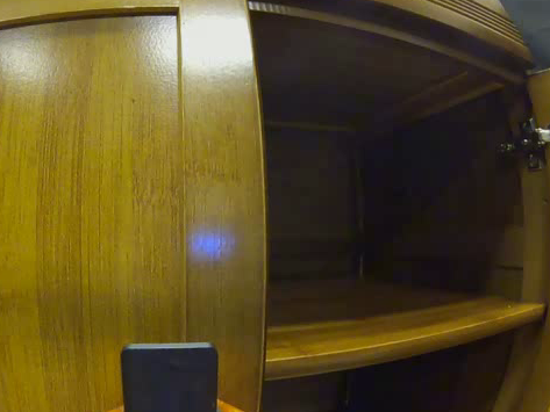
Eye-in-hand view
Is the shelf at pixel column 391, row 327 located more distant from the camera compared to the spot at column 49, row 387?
yes
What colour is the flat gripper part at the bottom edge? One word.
Black
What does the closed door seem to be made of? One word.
Wood
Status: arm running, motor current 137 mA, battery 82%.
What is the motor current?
The motor current is 137 mA.
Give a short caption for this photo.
Open cabinet with an empty shelf
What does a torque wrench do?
It tightens a bolt or nut to a set torque.
